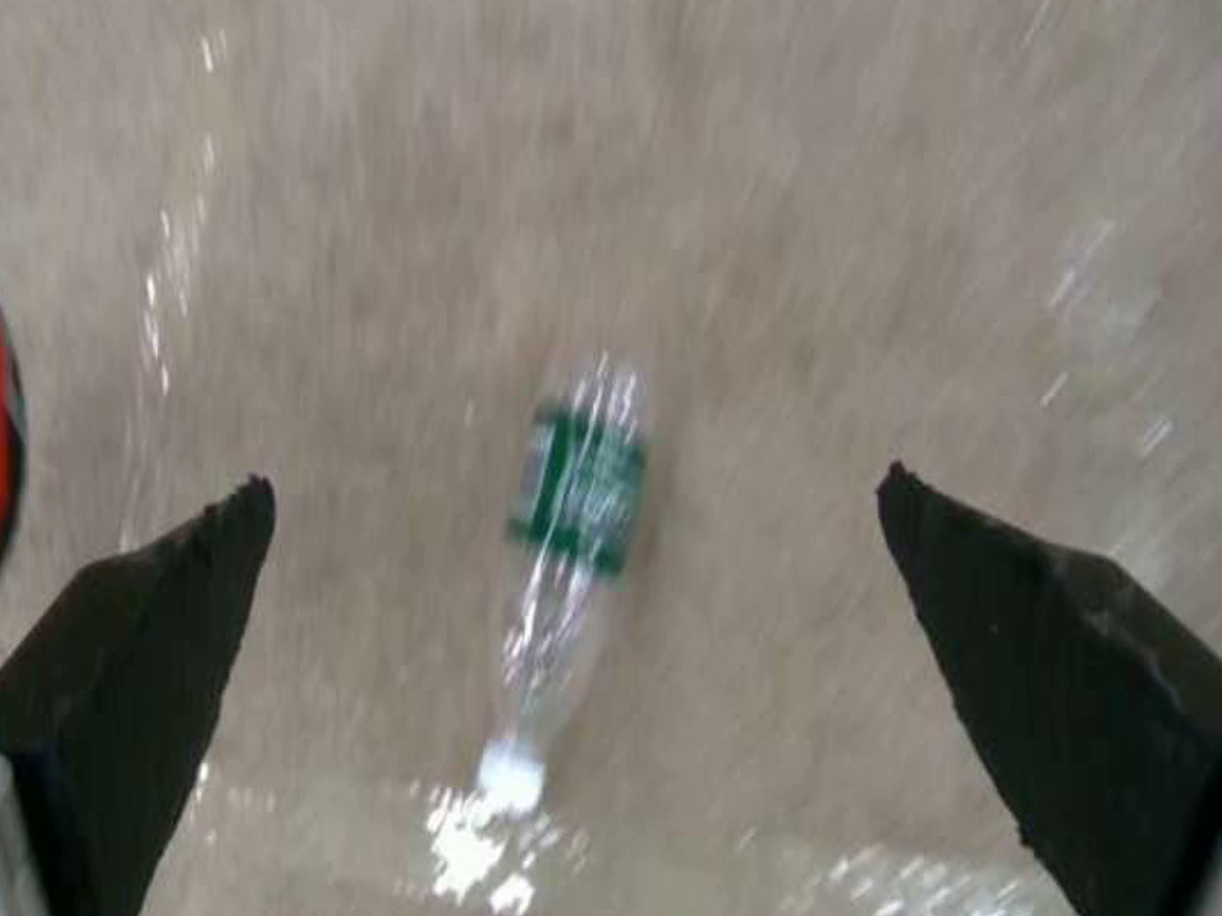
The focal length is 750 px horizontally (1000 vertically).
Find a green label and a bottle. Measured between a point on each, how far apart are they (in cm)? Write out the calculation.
Green label: pixel (583, 465), depth ≈ 35.8 cm
Bottle: pixel (574, 511), depth ≈ 35.6 cm
Difference in the image plane ≈ 1.7 cm
Depth difference = 35.8 - 35.6 = 0.2 cm
Distance = √(difference in the image plane² + depth difference²) = √(1.7² + 0.2²) = 1.7 cm
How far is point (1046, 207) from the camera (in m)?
0.384
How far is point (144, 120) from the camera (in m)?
0.562
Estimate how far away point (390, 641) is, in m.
0.436
